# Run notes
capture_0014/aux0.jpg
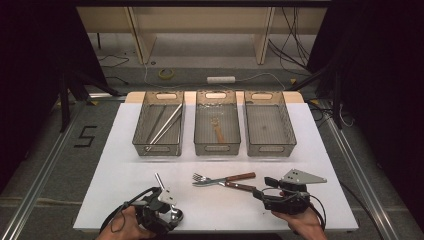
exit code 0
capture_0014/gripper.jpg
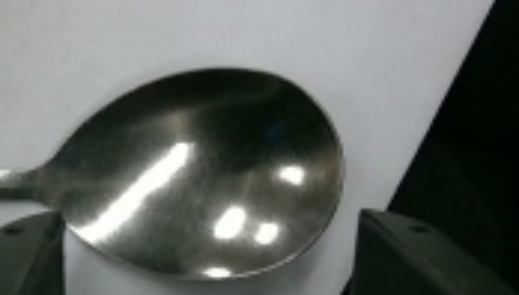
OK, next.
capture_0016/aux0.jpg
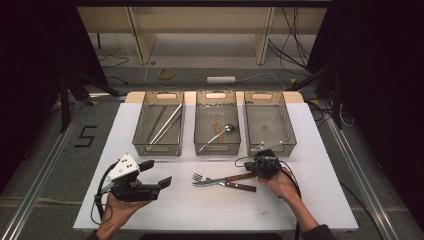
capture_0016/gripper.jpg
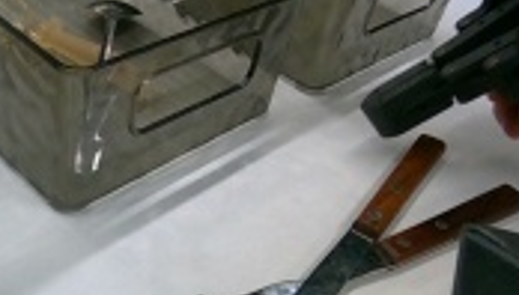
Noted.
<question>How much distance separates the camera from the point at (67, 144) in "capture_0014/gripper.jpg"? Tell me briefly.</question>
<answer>Roughly 11.6 cm.</answer>
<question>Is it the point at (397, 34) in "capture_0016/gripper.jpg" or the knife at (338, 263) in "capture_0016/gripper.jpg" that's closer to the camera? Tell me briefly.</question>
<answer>Closer: the knife at (338, 263) in "capture_0016/gripper.jpg"</answer>
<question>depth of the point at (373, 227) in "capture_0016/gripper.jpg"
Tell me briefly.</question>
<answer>Approximately 30.9 cm.</answer>
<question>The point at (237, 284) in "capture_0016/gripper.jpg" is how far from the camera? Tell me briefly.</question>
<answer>27.5 cm or so.</answer>
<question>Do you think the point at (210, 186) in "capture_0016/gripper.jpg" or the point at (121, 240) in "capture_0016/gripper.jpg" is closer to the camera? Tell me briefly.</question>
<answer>That would be the point at (121, 240) in "capture_0016/gripper.jpg".</answer>
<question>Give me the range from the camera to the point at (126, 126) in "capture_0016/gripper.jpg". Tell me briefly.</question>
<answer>Around 27.9 cm.</answer>
